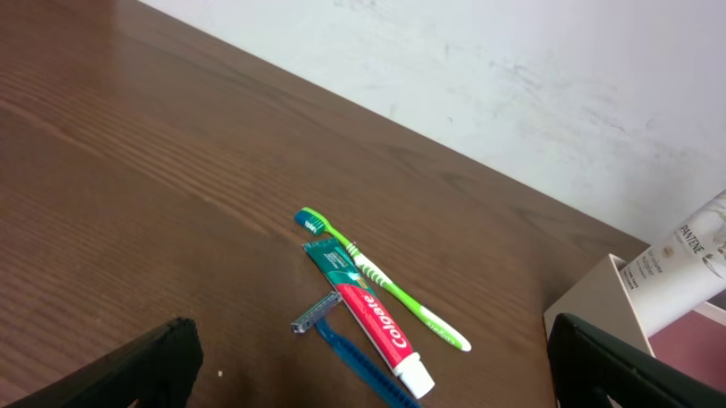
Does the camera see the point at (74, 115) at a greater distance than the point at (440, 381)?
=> yes
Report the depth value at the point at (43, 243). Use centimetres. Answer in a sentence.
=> The range from the camera to the point at (43, 243) is 23.5 cm.
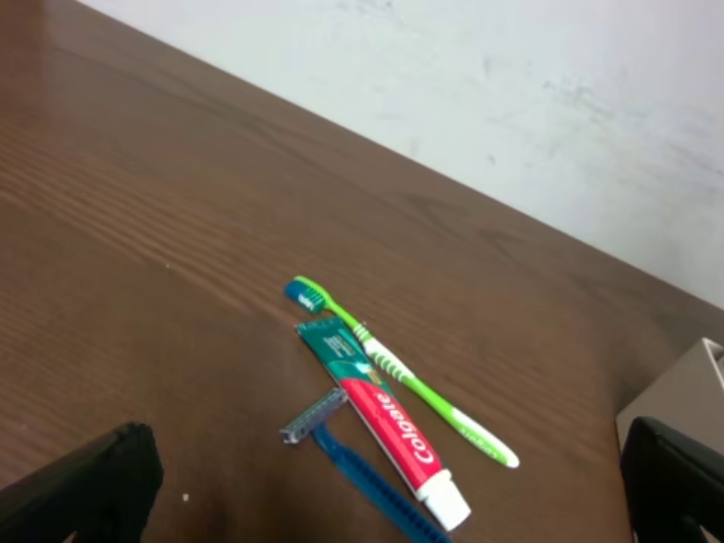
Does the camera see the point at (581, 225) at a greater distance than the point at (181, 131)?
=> yes
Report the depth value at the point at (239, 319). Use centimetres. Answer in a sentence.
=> The range from the camera to the point at (239, 319) is 30.8 cm.
